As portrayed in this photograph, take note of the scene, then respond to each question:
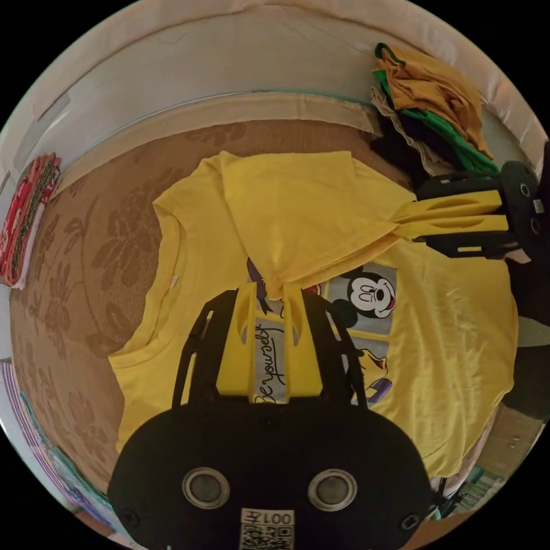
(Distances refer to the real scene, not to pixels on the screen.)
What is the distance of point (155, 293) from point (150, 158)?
32.5 cm

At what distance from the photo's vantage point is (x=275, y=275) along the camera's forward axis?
0.716ft

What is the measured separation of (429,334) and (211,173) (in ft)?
1.431

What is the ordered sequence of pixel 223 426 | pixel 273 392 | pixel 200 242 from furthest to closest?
pixel 200 242, pixel 273 392, pixel 223 426

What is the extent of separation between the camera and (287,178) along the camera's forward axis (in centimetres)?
24.6

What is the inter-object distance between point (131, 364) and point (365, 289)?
36.4 centimetres

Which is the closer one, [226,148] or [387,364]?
[387,364]

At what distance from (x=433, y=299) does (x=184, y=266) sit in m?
0.386

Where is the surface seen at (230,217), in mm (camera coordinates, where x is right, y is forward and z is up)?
(-65, 247, 84)

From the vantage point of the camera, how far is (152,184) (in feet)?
0.911

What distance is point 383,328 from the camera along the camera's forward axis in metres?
0.209

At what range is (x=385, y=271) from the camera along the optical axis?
0.224 metres

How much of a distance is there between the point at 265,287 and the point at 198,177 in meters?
0.220

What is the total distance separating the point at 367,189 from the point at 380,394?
1.018 ft

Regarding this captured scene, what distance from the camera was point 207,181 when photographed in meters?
0.261

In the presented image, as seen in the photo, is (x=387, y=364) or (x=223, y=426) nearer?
(x=223, y=426)

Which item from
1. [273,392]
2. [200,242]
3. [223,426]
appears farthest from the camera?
[200,242]

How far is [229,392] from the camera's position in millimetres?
58

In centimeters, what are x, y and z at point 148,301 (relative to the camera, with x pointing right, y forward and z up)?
(-18.9, 22.1, -3.6)

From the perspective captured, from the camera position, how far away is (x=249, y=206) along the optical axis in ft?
0.784

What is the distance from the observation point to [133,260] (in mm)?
247

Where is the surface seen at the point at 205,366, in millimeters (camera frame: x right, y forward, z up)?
(-30, 66, -39)

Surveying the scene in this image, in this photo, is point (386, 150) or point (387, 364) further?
point (386, 150)
